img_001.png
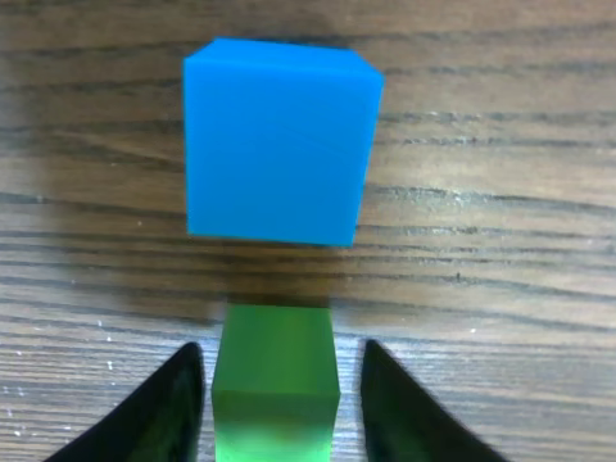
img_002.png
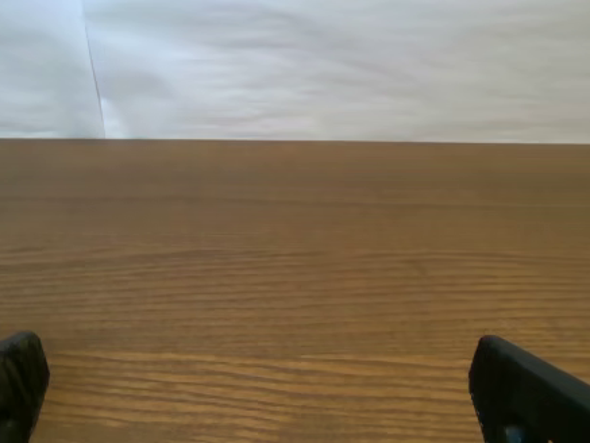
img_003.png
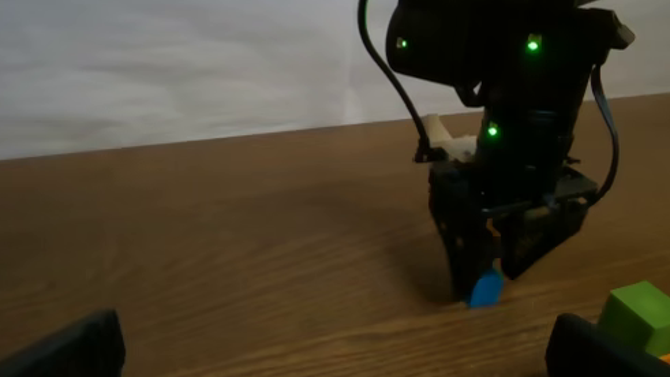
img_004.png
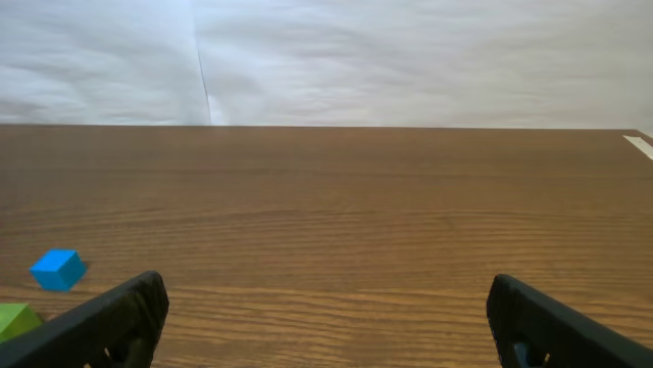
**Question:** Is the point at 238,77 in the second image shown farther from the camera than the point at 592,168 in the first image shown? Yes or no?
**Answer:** yes

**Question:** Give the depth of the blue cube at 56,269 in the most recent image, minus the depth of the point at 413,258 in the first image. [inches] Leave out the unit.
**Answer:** 7.8

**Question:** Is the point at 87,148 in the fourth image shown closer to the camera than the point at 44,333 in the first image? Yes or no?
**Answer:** no

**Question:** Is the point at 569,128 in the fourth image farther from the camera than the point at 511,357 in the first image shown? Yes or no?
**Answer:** yes

